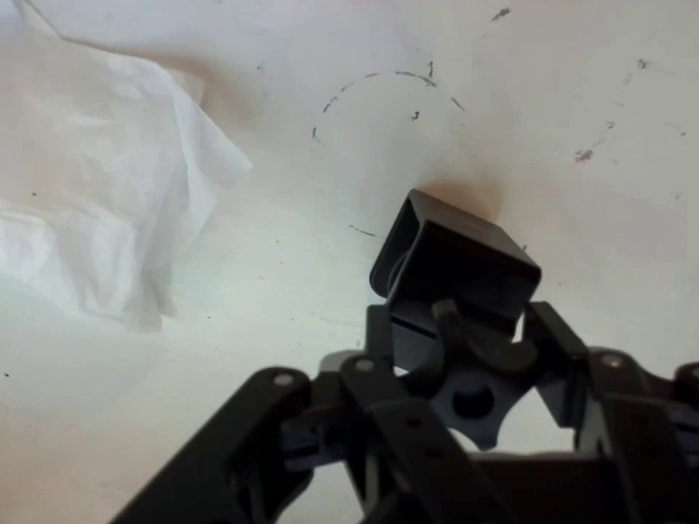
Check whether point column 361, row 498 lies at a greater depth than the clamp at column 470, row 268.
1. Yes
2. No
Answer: 2
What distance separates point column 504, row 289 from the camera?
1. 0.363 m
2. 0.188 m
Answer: 2
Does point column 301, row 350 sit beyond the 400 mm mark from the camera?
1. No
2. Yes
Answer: 1
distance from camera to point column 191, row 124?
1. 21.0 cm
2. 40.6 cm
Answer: 1
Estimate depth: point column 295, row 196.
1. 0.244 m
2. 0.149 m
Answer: 1
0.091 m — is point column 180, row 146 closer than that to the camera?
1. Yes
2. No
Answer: 2
